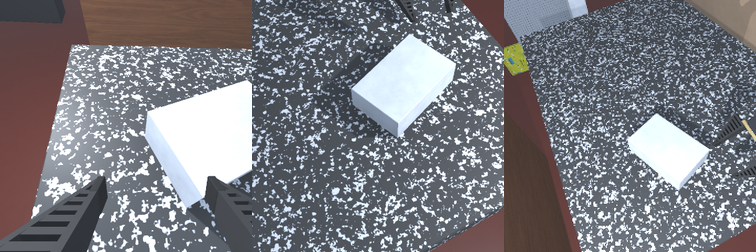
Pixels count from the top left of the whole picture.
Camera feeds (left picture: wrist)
Report the horizontal and vertical correction that brings the gripper in line with the box near (x=219, y=137).
(1) right by 0.07 meters, then up by 0.01 meters
(2) left by 0.07 meters, then up by 0.01 meters
1

Moving forward 0.04 meters along where it's aimed, does the hand stay short of the box near (x=219, y=137)?
(1) Yes
(2) No
1

